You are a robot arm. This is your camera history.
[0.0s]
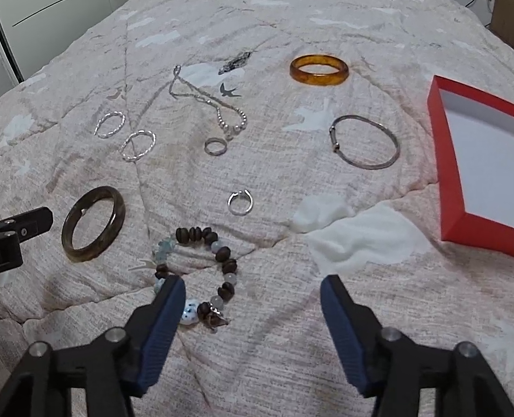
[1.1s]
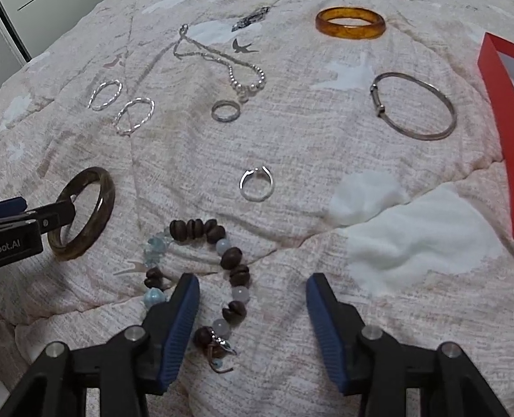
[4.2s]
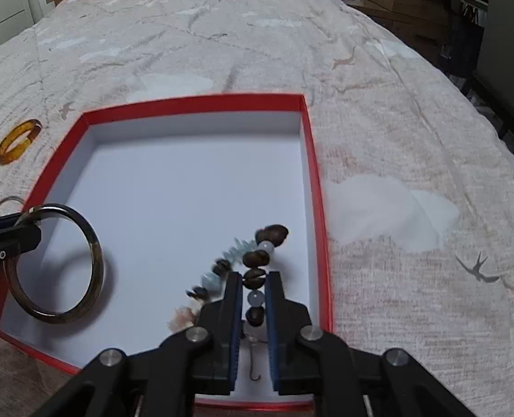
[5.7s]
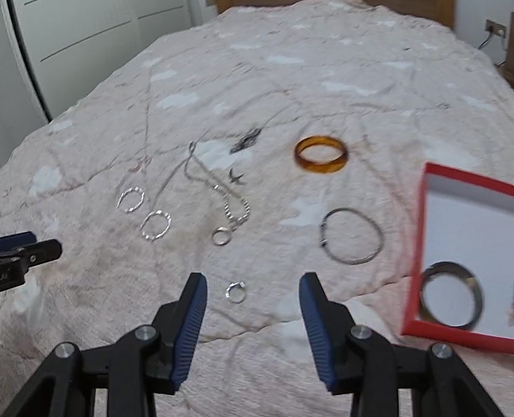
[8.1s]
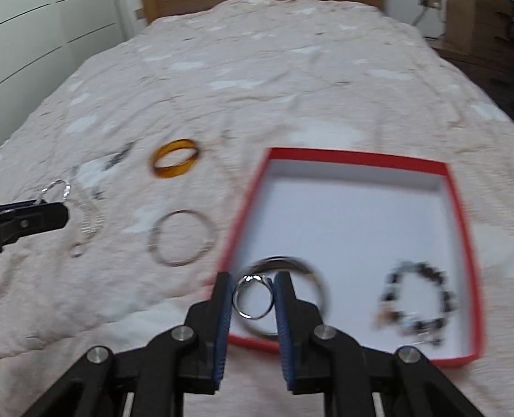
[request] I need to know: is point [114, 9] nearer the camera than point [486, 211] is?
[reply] Nope.
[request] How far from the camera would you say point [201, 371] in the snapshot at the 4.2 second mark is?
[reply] 6.6 centimeters.
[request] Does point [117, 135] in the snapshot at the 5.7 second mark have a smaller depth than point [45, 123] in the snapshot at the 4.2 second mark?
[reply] Nope.
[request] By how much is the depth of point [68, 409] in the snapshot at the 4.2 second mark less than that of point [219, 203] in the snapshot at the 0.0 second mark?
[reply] 16.6 centimeters.
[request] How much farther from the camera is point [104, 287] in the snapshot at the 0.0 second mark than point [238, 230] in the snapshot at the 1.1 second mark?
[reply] 3.8 centimeters.
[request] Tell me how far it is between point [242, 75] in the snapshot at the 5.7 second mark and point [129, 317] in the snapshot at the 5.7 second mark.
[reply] 60.8 centimeters.
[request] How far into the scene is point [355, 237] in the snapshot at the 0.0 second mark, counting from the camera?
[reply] 18.0 centimeters.
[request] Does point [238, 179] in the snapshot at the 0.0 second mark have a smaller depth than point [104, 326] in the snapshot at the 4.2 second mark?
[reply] Nope.
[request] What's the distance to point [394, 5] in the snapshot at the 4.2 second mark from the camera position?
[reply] 105.5 centimeters.
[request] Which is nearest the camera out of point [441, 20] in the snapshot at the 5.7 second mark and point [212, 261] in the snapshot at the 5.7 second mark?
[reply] Point [212, 261] in the snapshot at the 5.7 second mark.
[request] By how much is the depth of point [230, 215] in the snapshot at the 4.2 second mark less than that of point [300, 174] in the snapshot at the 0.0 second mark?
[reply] 3.1 centimeters.
